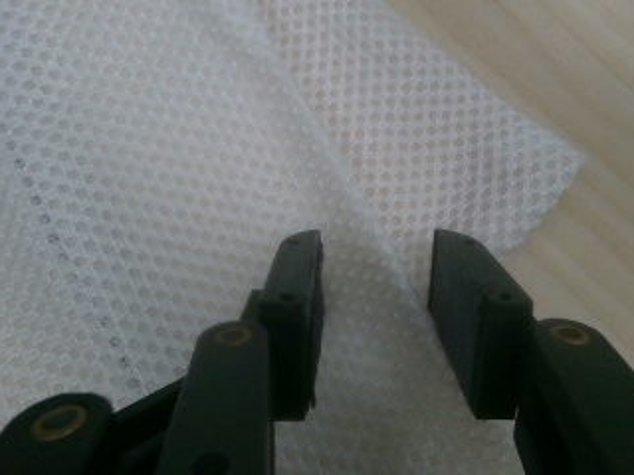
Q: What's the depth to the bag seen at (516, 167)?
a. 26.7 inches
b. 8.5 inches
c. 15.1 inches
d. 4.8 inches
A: d. 4.8 inches
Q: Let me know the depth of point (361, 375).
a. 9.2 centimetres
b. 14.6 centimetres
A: a. 9.2 centimetres
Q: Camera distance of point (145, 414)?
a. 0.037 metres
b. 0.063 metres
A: b. 0.063 metres
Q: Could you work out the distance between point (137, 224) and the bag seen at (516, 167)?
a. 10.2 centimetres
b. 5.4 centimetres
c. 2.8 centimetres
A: a. 10.2 centimetres
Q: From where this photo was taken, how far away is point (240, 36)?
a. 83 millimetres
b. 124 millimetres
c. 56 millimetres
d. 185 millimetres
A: b. 124 millimetres
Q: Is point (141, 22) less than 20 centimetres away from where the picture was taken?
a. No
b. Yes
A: b. Yes
